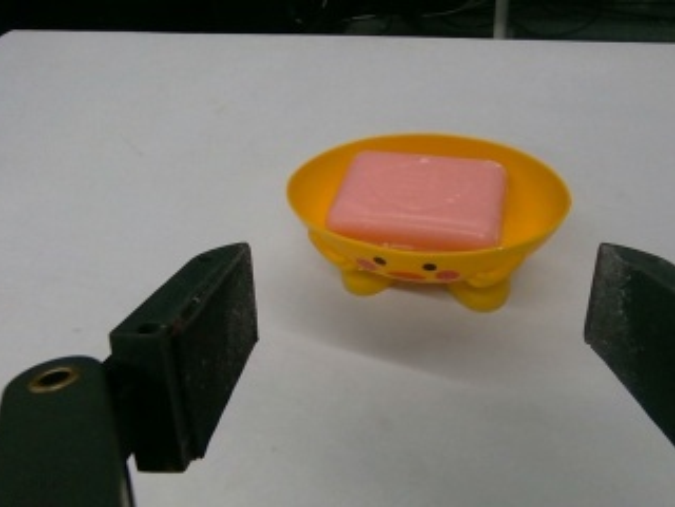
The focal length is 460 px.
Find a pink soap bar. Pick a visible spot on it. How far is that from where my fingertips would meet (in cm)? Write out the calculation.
Where the fingertips would meet: pixel (419, 288), depth: about 11.2 cm
Pink soap bar: pixel (416, 201), depth: about 20.1 cm
Ahead = object depth - fingertip depth = 20.1 - 11.2 = 8.9 cm
Right of the fingertips: about 0.6 cm
Down from the fingertips: about -3.2 cm
Straight-line distance = sqrt(ahead^2 + right^2 + down^2) = sqrt(8.9^2 + 0.6^2 + (-3.2)^2) = 9.5 cm
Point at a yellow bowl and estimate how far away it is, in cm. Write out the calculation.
Position in the image: (475, 271)
Opposite edges: (290, 200), (552, 233)
Size in pixels = sqrt((552 - 290)^2 + (233 - 200)^2) = 264 px
Actual size: about 11.6 cm
Distance = focal length * actual size / size in pixels = 460 * 11.6 / 264 = 20.2 cm
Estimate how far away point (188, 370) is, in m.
0.07
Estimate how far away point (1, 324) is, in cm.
26.4
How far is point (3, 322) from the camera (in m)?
0.26
